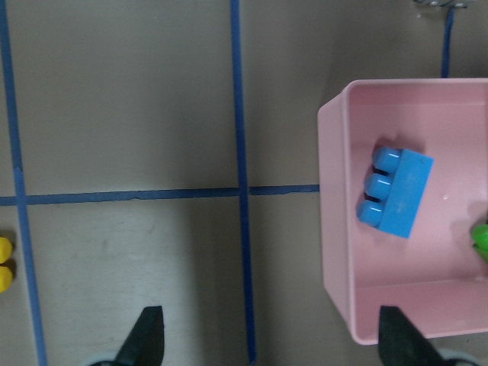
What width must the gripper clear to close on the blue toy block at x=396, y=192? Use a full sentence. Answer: Width-wise, the blue toy block at x=396, y=192 comes in at 6.3 centimetres.
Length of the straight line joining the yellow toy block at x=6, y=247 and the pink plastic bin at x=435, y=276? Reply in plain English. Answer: Straight-line distance, the yellow toy block at x=6, y=247 to the pink plastic bin at x=435, y=276: 51.9 centimetres.
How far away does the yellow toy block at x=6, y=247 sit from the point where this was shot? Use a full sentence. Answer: From the viewpoint of this photo, the yellow toy block at x=6, y=247 is 39.3 centimetres away.
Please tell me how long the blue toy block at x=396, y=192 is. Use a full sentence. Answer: Taking its longest dimension, the blue toy block at x=396, y=192 measures about 9.5 centimetres.
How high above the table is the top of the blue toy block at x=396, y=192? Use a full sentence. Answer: The top of the blue toy block at x=396, y=192 is 3.6 centimetres above the table.
